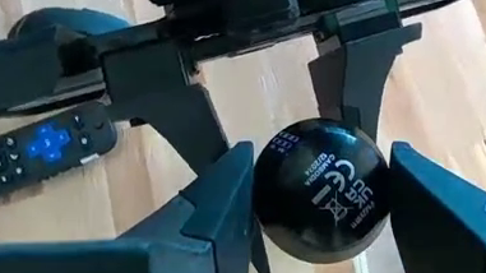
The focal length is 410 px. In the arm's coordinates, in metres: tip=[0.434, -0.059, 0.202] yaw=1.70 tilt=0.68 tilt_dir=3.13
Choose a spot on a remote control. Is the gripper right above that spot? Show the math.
Remote control: pixel (37, 151)
Spot straight below the gripper: (327, 162)
Offset right in the image ≈ -0.167 m
Offset up in the image ≈ 0.033 m
Image right, in the arm's axes = (cos(yaw), sin(yaw)) = (cos(1.70), sin(1.70)) = (-0.129, 0.992)
Image up, in the arm's axes = (-sin(yaw), cos(yaw)) = (-0.992, -0.129)
Move = offset right * image right + offset up * image up = -0.167 * (-0.129, 0.992) + 0.033 * (-0.992, -0.129) = (-0.011, -0.170) m
New position = tip + move = (0.434, -0.059) + (-0.011, -0.170) = (0.423, -0.229) m
Distance to move = sqrt((-0.011)^2 + (-0.170)^2) = 0.170 m
Lined up (within 0.02 m)? 0.170 >= 0.02, so no
